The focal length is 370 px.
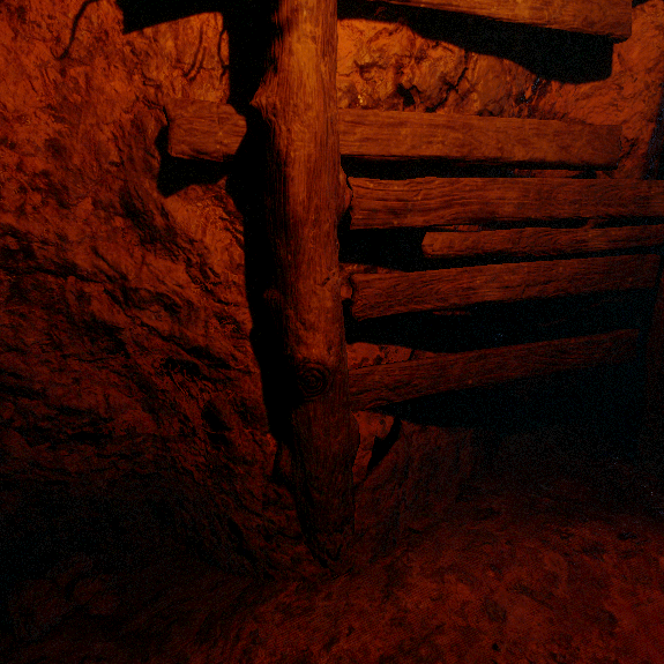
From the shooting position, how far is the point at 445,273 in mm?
2190

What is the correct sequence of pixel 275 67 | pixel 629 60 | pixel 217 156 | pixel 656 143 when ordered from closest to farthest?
1. pixel 275 67
2. pixel 217 156
3. pixel 629 60
4. pixel 656 143

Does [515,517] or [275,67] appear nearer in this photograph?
[275,67]

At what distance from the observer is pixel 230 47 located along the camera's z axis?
1.73 metres

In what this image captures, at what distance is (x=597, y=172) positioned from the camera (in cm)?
284

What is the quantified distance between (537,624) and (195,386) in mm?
2043

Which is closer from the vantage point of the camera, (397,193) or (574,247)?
(397,193)

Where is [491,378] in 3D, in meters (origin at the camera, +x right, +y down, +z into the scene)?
(1.02, 0.30, 2.42)

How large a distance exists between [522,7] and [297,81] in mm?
1501

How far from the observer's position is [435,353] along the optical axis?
270 cm

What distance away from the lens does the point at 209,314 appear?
1938 mm

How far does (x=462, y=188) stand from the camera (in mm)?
2129

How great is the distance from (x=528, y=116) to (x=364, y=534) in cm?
283

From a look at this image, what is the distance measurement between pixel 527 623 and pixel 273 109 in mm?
2481

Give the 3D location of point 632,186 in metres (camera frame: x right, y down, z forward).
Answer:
(1.96, -0.95, 2.53)

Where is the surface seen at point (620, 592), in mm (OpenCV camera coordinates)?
(1418, 1289, 1830)

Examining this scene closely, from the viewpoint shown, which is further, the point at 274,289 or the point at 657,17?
the point at 657,17

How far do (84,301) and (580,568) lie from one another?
3.01 meters

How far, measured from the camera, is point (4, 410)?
196 cm

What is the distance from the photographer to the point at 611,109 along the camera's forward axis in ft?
8.75

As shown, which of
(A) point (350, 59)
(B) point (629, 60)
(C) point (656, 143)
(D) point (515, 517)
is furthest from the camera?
(C) point (656, 143)

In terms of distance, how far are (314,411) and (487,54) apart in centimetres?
228

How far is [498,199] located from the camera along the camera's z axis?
222cm
